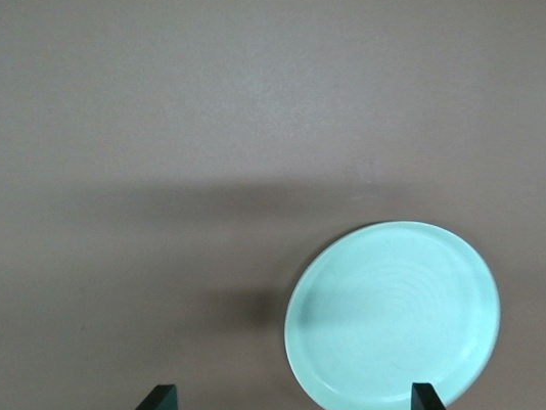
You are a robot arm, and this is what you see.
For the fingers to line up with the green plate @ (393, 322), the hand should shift 0.075 m right.
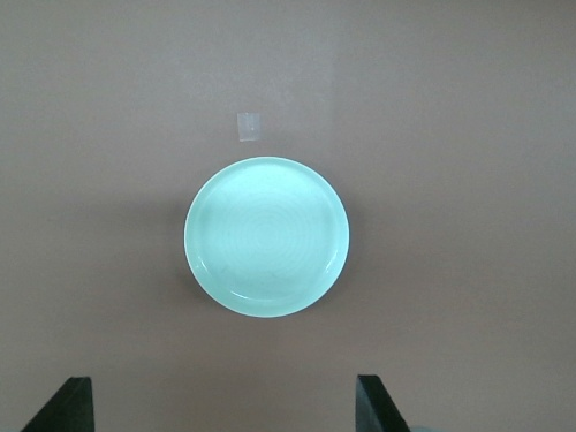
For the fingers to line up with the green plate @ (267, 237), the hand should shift 0.027 m right.
